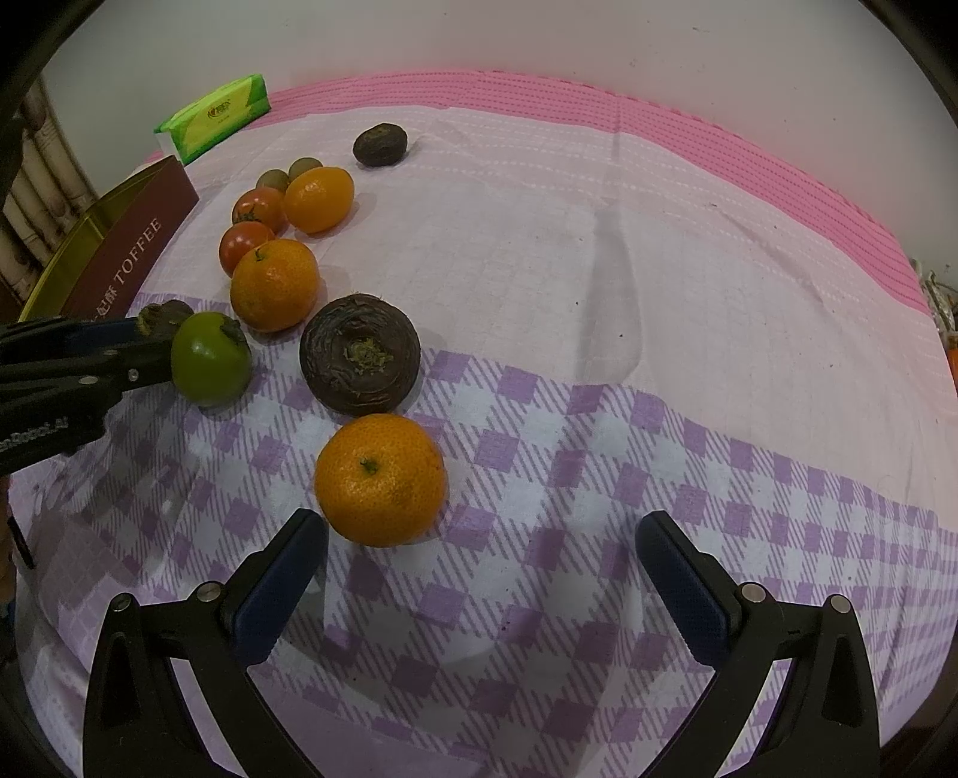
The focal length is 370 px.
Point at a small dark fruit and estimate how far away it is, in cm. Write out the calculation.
Location: (360, 344)
Endpoints: (331, 408), (388, 304)
Apparent size = √((388 − 331)² + (408 − 304)²) = 119 px
Actual size ≈ 3.8 cm
Depth = focal length × actual size ÷ apparent size = 370 × 3.8 ÷ 119 = 11.8 cm
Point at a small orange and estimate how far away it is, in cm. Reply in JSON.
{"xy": [317, 201], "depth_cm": 14.8}
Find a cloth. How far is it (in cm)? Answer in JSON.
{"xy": [646, 314], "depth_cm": 14.2}
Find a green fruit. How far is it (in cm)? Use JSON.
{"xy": [211, 360], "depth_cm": 10.6}
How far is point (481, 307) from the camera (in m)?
0.144
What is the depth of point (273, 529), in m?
0.108
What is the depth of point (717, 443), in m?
0.120
